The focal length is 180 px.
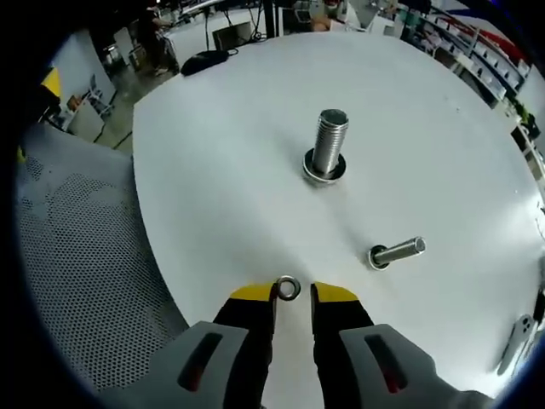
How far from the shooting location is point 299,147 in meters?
0.17

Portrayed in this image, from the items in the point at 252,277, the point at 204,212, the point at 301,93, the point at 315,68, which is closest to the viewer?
the point at 252,277

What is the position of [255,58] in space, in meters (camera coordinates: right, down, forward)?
(-0.061, -0.303, 0.277)

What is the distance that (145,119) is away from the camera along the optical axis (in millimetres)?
225

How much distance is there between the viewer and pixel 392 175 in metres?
0.16

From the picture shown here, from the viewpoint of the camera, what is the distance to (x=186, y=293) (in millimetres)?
123

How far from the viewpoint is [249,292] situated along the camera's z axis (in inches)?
3.52

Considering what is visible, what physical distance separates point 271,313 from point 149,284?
143mm

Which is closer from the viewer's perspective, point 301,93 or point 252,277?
point 252,277

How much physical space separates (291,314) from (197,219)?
0.369 ft

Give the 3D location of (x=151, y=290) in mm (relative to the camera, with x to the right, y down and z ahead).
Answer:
(-133, 85, 127)

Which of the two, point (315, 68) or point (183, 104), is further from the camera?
point (315, 68)

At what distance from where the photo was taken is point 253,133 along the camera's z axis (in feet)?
0.60

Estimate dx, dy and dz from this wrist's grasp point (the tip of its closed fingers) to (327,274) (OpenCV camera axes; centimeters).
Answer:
(2.0, -0.2, 0.0)

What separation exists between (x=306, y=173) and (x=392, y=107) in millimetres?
195

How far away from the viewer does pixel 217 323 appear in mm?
62

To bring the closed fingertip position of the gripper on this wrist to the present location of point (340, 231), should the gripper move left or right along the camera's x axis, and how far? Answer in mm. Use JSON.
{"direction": "right", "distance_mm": 33}

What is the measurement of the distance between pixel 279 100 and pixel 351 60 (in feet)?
0.76

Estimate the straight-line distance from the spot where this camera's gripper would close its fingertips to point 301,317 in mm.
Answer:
31

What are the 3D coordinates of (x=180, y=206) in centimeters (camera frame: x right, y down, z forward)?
(-10.1, 0.1, 15.4)

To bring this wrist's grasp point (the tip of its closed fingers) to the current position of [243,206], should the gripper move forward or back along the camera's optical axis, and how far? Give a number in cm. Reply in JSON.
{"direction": "forward", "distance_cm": 2.4}

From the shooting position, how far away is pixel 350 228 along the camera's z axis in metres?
0.14

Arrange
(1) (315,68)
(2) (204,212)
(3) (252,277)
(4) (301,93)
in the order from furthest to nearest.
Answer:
(1) (315,68), (4) (301,93), (2) (204,212), (3) (252,277)

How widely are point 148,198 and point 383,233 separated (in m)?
0.24

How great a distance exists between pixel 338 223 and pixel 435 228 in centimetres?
11.0

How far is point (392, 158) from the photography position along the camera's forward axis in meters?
0.17

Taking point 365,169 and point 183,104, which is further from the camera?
point 183,104
